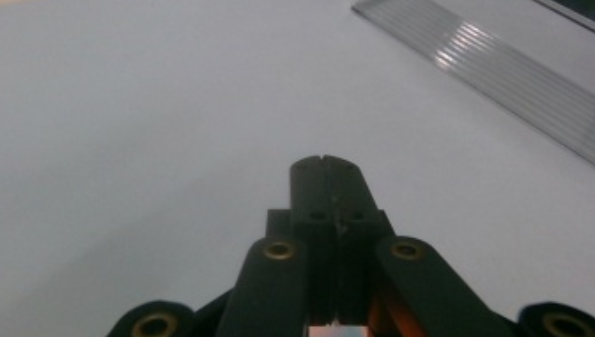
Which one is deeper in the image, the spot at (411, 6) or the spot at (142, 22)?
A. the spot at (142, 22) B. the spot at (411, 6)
B. the spot at (411, 6)
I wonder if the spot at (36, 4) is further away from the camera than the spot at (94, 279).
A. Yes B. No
A. Yes
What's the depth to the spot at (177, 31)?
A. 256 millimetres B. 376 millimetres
A. 256 millimetres
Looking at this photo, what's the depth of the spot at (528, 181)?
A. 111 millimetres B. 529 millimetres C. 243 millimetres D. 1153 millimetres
C. 243 millimetres
